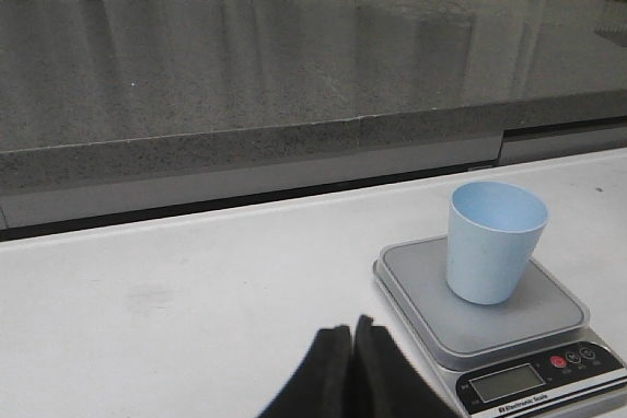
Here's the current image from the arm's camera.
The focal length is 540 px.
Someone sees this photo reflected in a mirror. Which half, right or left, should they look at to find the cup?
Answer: Left
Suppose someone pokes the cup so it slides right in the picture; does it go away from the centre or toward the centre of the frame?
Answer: Away from the centre
